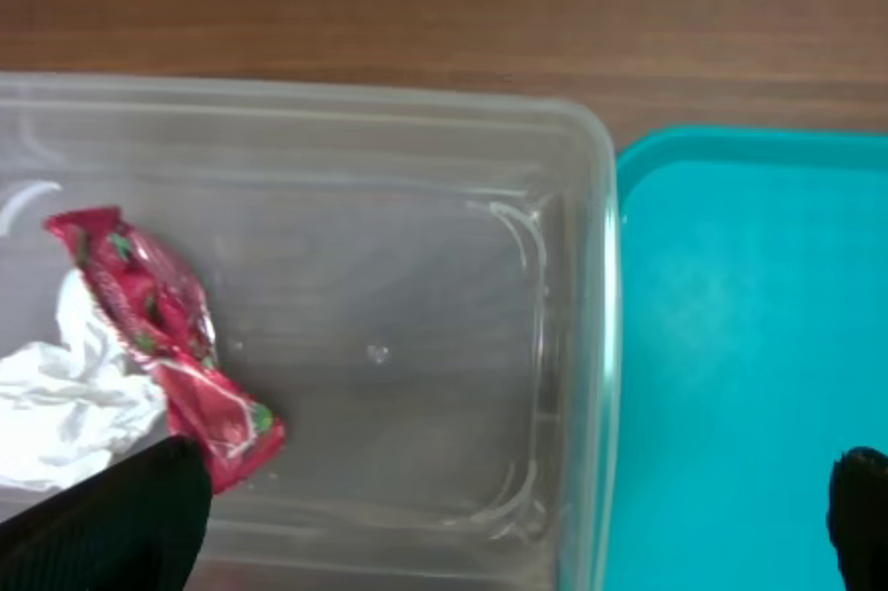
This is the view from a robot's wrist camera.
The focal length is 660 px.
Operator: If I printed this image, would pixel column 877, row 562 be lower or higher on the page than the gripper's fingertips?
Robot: lower
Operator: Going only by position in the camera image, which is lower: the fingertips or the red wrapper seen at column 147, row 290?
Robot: the fingertips
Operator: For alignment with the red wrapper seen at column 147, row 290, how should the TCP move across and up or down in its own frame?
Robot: left 16.0 cm / down 6.8 cm
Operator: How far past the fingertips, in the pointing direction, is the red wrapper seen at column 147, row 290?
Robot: 16.9 cm
